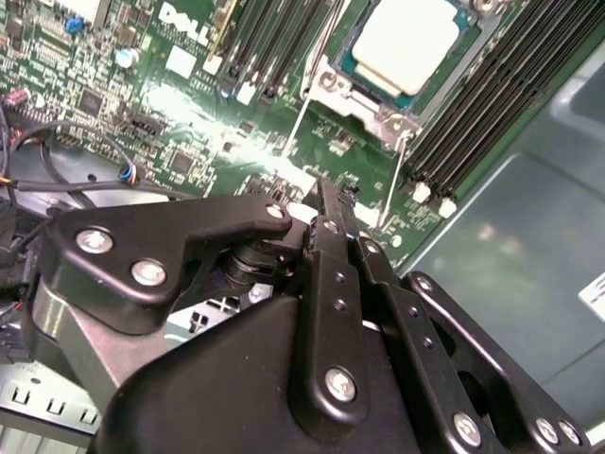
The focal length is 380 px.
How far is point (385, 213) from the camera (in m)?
0.245
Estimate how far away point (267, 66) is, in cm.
19.6
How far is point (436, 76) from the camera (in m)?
0.201
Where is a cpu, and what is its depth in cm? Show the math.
Pixel: (407, 43)
Endpoints: (369, 17), (439, 64)
Size in the image = sqrt((439 - 369)^2 + (64 - 17)^2) = 84 px
Actual size: about 4.3 cm
Depth = focal length * actual size / size in the image = 380 * 4.3 / 84 = 19.5 cm
